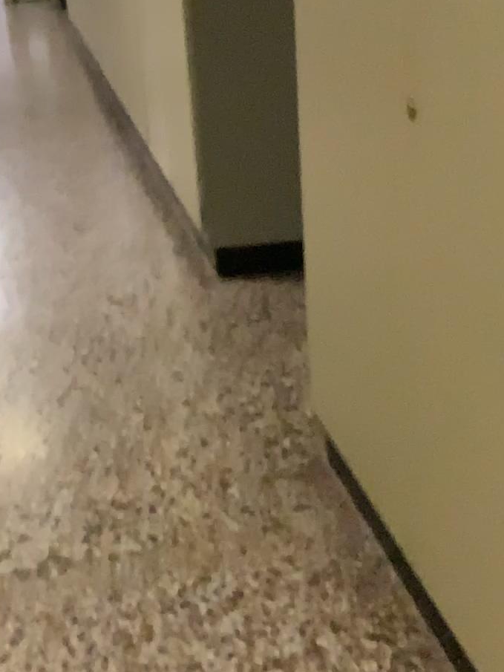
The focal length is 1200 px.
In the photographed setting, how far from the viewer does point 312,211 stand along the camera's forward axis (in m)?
2.23

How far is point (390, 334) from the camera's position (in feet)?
6.82

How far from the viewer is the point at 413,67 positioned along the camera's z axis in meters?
1.81

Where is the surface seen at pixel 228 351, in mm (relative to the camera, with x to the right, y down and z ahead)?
(-66, 44, 3426)

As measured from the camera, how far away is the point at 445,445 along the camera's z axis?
1.87 m

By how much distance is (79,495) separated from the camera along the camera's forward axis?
2726 mm

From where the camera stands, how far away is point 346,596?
7.56 feet

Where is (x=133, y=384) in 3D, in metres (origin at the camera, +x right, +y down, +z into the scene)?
(-0.32, 0.13, 3.26)

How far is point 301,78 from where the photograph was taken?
7.03ft

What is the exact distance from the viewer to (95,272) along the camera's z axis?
4105mm

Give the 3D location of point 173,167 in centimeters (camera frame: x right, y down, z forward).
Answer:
(-28, -59, 420)

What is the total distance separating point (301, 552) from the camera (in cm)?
245
